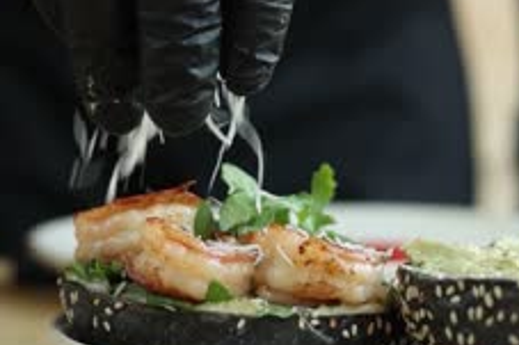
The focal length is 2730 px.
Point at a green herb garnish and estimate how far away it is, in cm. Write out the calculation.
Pixel: (266, 206)
Edge pixels: (197, 213), (332, 197)
Size in pixels = sqrt((332 - 197)^2 + (213 - 197)^2) = 136 px
True size: about 4.3 cm
Distance from the camera = focal length * true size / size in pixels = 2730 * 4.3 / 136 = 86.3 cm
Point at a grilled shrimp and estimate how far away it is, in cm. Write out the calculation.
Pixel: (316, 268)
Edge pixels: (259, 261), (385, 282)
Size in pixels = sqrt((385 - 259)^2 + (282 - 261)^2) = 128 px
True size: about 3.8 cm
Distance from the camera = focal length * true size / size in pixels = 2730 * 3.8 / 128 = 81.0 cm
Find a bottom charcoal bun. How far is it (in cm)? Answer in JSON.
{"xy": [243, 334], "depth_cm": 80.2}
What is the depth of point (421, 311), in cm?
80.8
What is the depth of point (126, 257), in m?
0.84
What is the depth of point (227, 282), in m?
0.82
